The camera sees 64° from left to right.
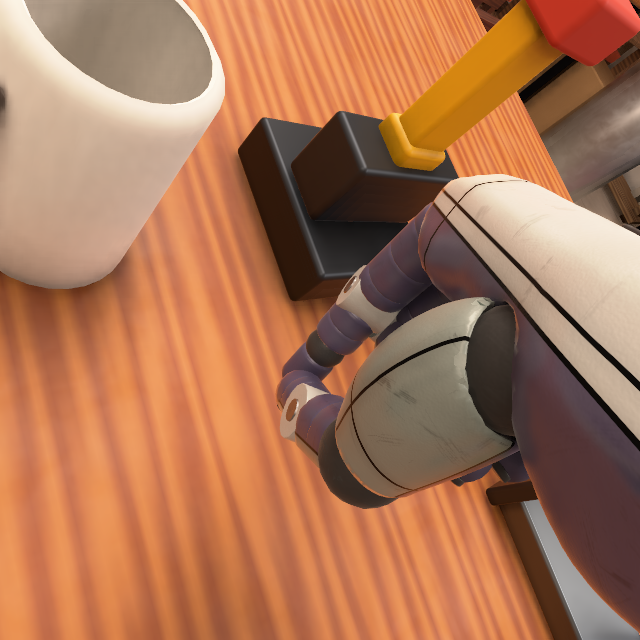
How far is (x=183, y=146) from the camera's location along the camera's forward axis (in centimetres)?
16.9

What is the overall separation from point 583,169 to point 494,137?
2169 mm

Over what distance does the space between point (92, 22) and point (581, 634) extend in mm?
412

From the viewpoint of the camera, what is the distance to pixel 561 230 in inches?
3.32

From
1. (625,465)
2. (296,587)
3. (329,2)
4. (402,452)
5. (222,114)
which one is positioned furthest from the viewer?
(329,2)

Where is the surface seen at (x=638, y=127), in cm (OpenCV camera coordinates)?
(138.8, -83.9, 222.6)

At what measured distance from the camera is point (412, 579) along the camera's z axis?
0.927ft

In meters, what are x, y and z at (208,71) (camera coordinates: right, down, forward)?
(-0.040, -0.089, 0.183)

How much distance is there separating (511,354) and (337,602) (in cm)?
21.9

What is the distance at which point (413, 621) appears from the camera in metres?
0.272

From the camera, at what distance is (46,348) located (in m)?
0.217

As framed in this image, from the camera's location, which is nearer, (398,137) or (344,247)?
(398,137)

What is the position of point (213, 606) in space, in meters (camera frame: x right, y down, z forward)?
(-0.045, 0.121, 0.216)

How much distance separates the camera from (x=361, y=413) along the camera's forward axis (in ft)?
0.322

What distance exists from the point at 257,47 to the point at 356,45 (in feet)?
0.445

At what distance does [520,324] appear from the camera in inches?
2.99

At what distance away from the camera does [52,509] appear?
195 mm

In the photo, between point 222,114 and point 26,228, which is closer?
point 26,228

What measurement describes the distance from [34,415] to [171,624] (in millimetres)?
100

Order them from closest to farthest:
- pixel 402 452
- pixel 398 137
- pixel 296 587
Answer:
1. pixel 402 452
2. pixel 296 587
3. pixel 398 137

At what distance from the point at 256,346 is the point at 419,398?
202mm

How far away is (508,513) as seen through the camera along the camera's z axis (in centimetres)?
34.2
